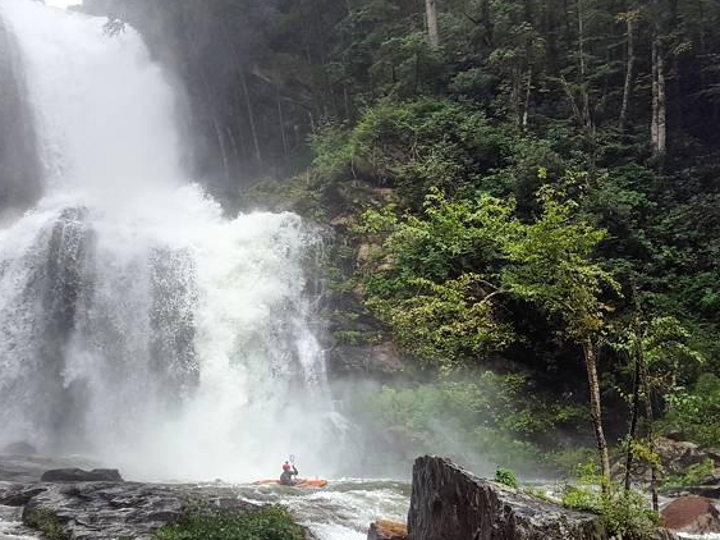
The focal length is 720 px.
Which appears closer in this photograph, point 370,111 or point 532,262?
point 532,262

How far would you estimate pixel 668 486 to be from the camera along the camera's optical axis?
1475 centimetres

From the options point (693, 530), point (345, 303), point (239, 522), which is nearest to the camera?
point (239, 522)

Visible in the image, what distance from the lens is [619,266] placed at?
1902 centimetres

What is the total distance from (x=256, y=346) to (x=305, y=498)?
912 cm

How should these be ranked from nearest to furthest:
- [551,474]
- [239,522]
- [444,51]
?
1. [239,522]
2. [551,474]
3. [444,51]

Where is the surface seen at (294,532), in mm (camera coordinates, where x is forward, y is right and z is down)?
(9201, -858, 3398)

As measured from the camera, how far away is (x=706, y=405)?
16.8m

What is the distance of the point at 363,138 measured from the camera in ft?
81.6

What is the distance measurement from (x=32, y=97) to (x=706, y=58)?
31.4 meters

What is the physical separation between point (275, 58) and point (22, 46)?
1645 centimetres

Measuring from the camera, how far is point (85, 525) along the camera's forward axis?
30.1 ft

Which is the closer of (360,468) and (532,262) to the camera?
(532,262)

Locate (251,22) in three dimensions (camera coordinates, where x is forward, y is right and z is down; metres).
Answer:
(33.18, -5.09, -11.40)

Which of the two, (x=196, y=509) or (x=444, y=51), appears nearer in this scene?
(x=196, y=509)

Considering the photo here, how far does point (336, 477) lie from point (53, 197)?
25.1m

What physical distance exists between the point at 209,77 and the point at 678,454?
27.7m

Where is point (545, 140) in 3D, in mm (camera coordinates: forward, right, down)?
(22588, 5418, -3859)

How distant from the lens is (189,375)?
69.5 feet

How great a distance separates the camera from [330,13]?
31896 millimetres

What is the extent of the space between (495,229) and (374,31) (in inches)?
677

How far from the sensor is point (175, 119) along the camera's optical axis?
1515 inches

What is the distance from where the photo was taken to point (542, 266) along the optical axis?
1011 centimetres
